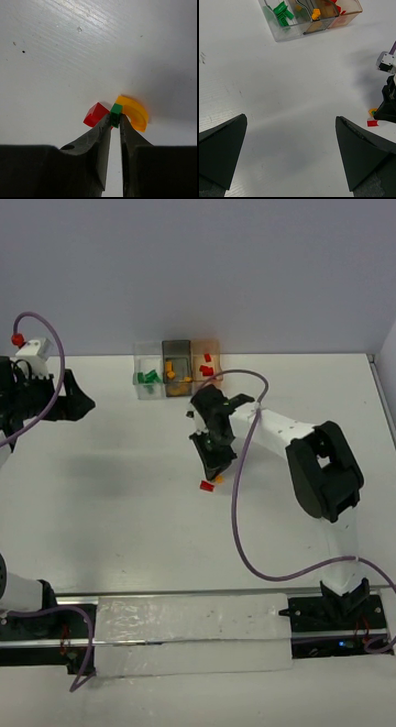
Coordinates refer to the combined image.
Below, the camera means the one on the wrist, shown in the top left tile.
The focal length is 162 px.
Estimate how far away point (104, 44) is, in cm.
12.3
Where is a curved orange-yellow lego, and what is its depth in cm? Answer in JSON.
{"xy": [135, 112], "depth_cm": 14.6}
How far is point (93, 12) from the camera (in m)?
0.110
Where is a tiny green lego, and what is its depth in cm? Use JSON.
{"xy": [116, 113], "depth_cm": 13.5}
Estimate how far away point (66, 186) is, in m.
0.043
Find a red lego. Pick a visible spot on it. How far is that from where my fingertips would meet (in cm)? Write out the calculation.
Where the fingertips would meet: pixel (115, 117), depth ≈ 14.9 cm
Red lego: pixel (95, 115), depth ≈ 15.2 cm
Ahead = object depth - fingertip depth = 15.2 - 14.9 = 0.3 cm
Right of the fingertips ≈ -1.9 cm
Down from the fingertips ≈ -0.2 cm
Total distance = √(ahead² + right² + down²) = √(0.3² + (-1.9)² + (-0.2)²) = 1.9 cm
